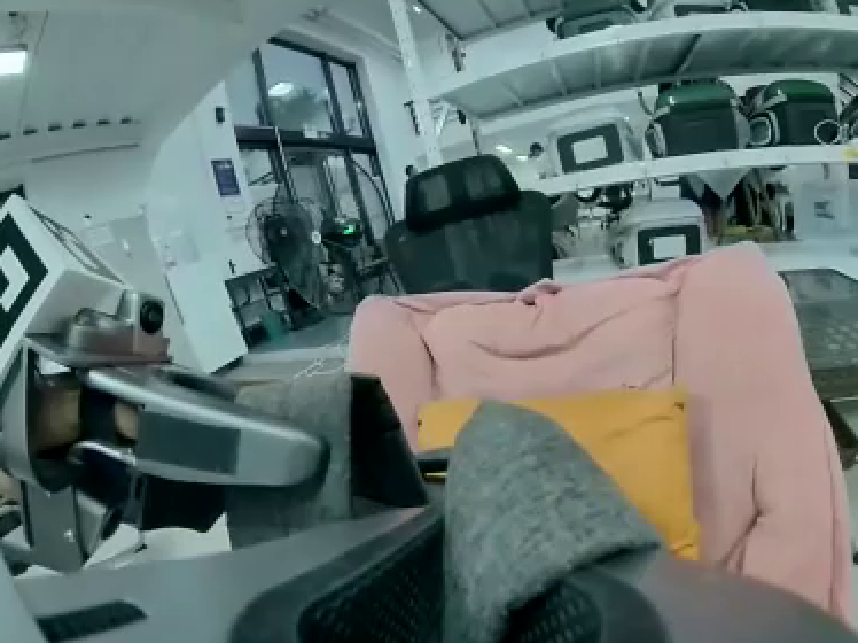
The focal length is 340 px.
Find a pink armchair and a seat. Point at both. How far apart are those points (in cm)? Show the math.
Pink armchair: at (707, 324), depth ≈ 38.3 cm
Seat: at (471, 230), depth ≈ 105.9 cm
Difference across the image ≈ 42.5 cm
Depth difference = 105.9 - 38.3 = 67.6 cm
Total distance = √(difference across the image² + depth difference²) = √(42.5² + 67.6²) = 79.8 cm
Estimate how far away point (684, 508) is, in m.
0.32
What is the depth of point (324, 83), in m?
5.48
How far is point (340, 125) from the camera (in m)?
5.88
